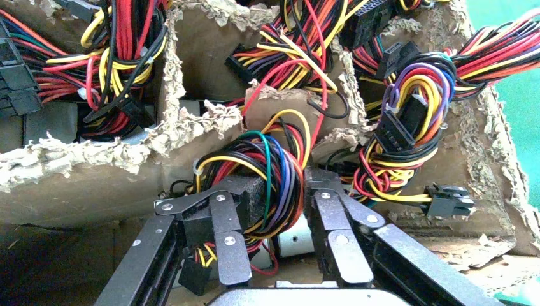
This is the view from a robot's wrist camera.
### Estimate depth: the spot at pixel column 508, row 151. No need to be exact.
Around 0.16m.

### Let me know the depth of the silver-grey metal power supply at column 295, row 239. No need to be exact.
About 0.23m from the camera.

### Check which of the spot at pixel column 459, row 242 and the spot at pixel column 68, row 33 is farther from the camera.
The spot at pixel column 459, row 242, it's more distant.

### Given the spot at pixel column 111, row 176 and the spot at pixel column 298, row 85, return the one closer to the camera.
That would be the spot at pixel column 111, row 176.

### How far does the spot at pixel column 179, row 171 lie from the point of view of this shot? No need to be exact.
Roughly 0.15m.

